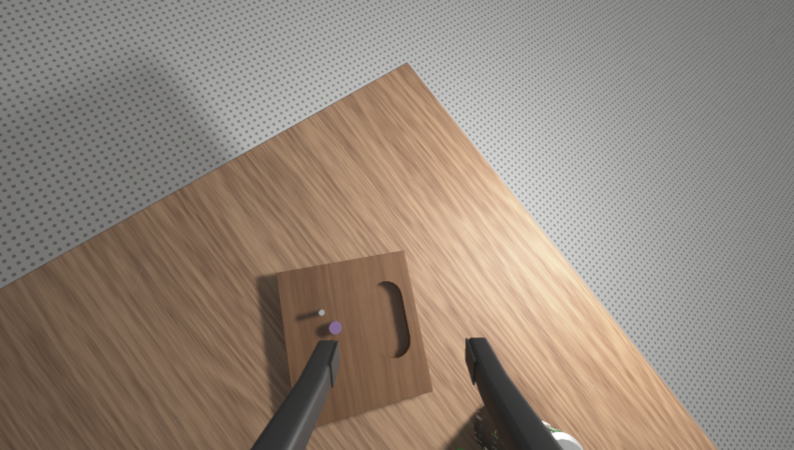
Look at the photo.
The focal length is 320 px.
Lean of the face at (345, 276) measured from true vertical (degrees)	90
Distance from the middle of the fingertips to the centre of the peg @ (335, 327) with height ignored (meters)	0.02
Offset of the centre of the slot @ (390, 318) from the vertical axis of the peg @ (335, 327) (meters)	0.07
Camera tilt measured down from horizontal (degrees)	71
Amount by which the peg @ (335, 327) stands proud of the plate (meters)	0.01
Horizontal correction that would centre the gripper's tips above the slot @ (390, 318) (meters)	0.05
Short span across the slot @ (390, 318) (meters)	0.04
